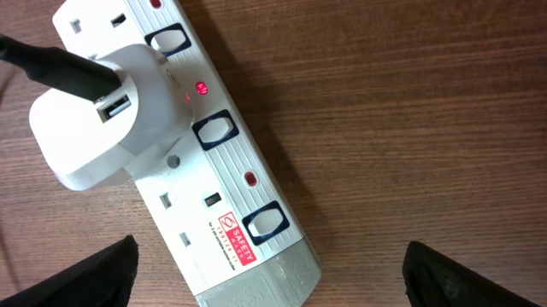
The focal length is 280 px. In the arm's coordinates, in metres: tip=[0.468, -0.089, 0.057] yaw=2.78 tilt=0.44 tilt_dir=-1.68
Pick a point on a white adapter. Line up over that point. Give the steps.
White adapter: pixel (162, 133)
Where the gripper would land: (280, 222)
Error right in the image: about -0.048 m
Error up in the image: about 0.043 m
Image right, in the arm's axes = (cos(yaw), sin(yaw)) = (cos(2.78), sin(2.78)) = (-0.935, 0.354)
Image up, in the arm's axes = (-sin(yaw), cos(yaw)) = (-0.354, -0.935)
Move = error right * image right + error up * image up = -0.048 * (-0.935, 0.354) + 0.043 * (-0.354, -0.935) = (0.030, -0.057) m
Target = tip + move = (0.468, -0.089) + (0.030, -0.057) = (0.498, -0.146) m
Distance to move = sqrt(0.030^2 + (-0.057)^2) = 0.064 m
Lined up to begin with (within 0.02 m)? 0.064 >= 0.02, so no
